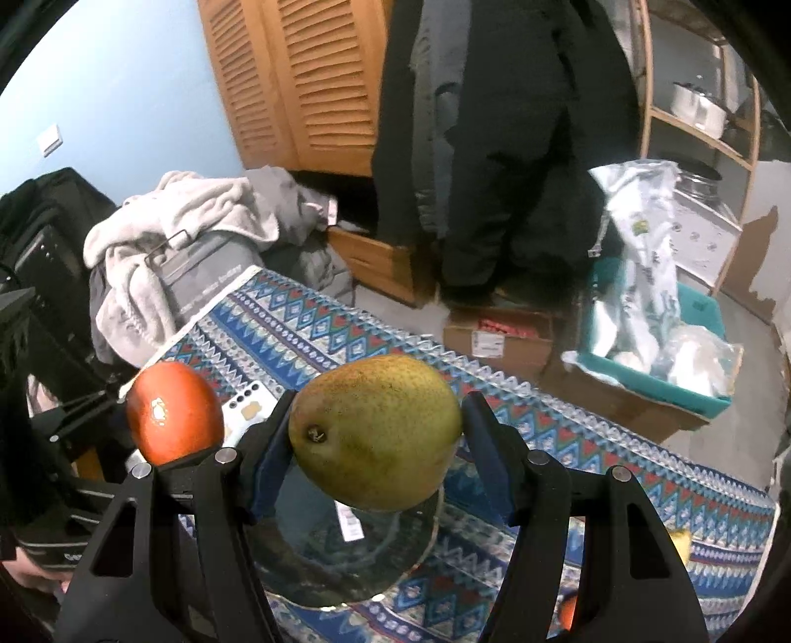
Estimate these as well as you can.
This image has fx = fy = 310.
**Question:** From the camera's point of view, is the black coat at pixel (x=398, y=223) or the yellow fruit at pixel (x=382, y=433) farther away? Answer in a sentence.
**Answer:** Ranking the yellow fruit at pixel (x=382, y=433) and the black coat at pixel (x=398, y=223) by depth, the farther comes out as the black coat.

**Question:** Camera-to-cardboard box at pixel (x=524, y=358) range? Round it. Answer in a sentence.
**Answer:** The cardboard box at pixel (x=524, y=358) has a depth from the camera of 0.66 m.

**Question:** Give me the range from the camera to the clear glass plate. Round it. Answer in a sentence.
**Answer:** The range from the camera to the clear glass plate is 0.25 m.

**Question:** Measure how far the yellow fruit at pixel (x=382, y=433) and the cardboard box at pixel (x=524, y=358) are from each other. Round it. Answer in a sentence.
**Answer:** Between the yellow fruit at pixel (x=382, y=433) and the cardboard box at pixel (x=524, y=358), the distance is 0.67 m.

